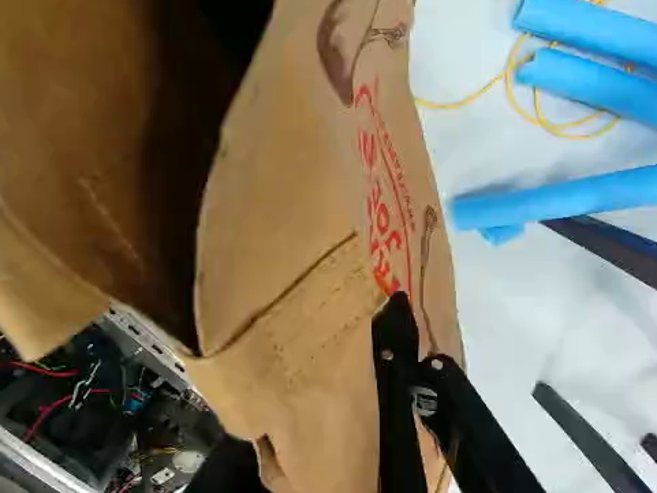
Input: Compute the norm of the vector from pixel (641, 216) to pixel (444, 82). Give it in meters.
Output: around 0.475 m
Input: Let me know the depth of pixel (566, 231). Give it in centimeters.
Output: around 48.2 cm
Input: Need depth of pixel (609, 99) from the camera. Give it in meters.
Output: around 0.437 m
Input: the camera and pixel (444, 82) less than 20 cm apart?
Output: no
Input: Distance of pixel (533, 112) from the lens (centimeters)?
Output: around 50.4 cm
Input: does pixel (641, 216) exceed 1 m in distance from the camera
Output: no
